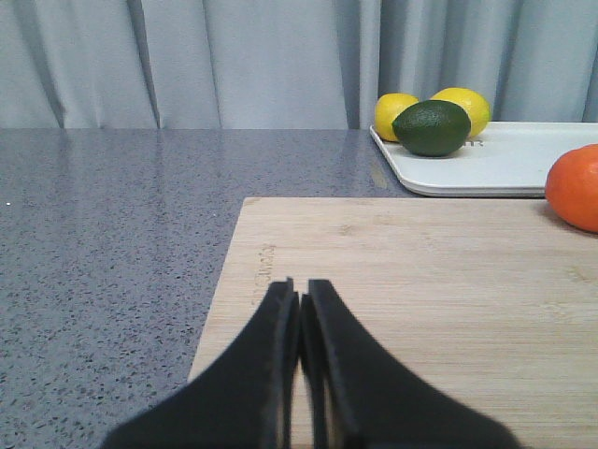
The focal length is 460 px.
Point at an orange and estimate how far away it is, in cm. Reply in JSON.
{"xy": [575, 187], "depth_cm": 31.9}
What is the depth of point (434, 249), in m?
0.30
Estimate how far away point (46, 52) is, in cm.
63.6
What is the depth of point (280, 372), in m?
0.08
